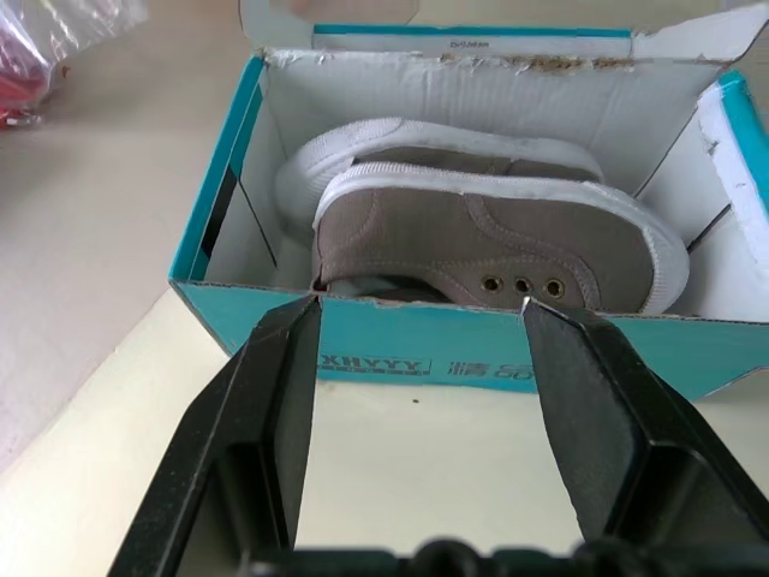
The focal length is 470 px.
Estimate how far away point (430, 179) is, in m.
0.181
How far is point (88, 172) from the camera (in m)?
0.317
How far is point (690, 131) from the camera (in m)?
0.212
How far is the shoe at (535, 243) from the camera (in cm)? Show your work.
Physical size ≈ 15.2 cm
Opposite edges: (314, 223), (687, 258)
Size in pixels = √((687 − 314)² + (258 − 223)²) = 375 px
Distance = focal length × physical size ÷ size in pixels = 470 × 15.2 ÷ 375 = 19.1 cm
